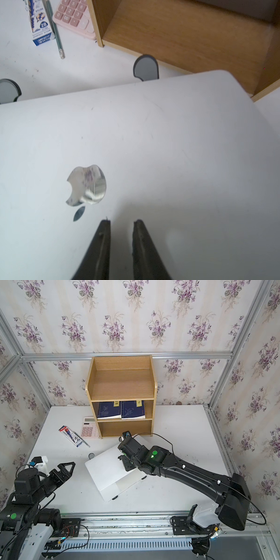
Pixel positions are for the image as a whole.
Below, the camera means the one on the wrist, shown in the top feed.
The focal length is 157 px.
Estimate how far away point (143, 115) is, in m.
0.146
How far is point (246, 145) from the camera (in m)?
0.121
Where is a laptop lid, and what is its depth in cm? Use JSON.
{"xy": [134, 135], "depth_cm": 13.7}
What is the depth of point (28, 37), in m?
0.366
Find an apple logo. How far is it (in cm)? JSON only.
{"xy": [87, 185], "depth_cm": 12.3}
